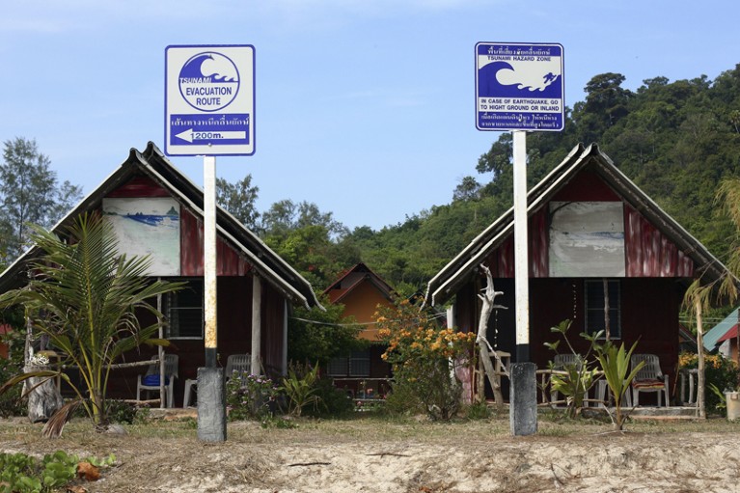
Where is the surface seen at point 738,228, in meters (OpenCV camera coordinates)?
(5.66, -0.28, 16.59)

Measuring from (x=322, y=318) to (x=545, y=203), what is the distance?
449 inches

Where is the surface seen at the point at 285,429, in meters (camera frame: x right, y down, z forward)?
(-1.29, 2.79, 16.45)

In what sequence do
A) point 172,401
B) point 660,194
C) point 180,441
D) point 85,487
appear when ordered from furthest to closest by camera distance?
point 660,194
point 172,401
point 180,441
point 85,487

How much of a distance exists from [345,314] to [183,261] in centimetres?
2192

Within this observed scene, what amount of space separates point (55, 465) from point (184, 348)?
11221 mm

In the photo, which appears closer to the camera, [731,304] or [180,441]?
[180,441]

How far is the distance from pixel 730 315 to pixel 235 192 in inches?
1508

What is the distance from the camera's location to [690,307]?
62.9ft

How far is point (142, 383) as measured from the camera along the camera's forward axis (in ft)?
70.3

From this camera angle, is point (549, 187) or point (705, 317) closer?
point (549, 187)

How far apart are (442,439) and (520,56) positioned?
15.9 ft

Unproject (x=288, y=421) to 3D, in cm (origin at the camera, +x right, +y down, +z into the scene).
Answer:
(-136, 293, 1814)

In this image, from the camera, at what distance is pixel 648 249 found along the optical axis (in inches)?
816

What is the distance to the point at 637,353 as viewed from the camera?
22.2 meters

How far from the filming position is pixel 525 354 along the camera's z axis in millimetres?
13148

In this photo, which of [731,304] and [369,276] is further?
[369,276]

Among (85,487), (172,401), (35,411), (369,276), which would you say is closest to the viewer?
(85,487)

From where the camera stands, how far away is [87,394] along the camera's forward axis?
2134 centimetres

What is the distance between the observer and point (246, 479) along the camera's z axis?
11.0 metres

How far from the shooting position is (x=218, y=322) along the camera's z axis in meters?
21.7

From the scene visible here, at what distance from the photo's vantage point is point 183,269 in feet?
67.1

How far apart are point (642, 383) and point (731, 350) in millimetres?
25494
